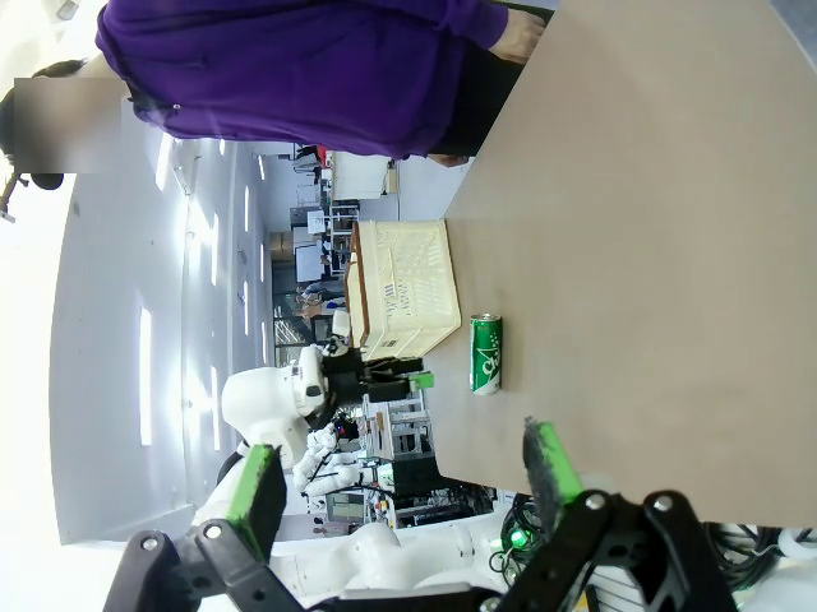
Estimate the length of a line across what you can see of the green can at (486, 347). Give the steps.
True span ≈ 14.3 cm
Opposite edges: (485, 394), (487, 314)
Span in the image = √((487 - 485)² + (394 - 314)²) = 80 px
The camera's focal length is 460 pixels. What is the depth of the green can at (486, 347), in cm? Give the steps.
Depth = focal length × true span / span in the image = 460 × 14.3 / 80 = 82.2 cm
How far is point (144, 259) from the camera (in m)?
3.34
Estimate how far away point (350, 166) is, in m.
4.57
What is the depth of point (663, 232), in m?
0.37
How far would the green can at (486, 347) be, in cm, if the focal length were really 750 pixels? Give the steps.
Depth = focal length × true span / span in the image = 750 × 14.3 / 80 = 134.1 cm
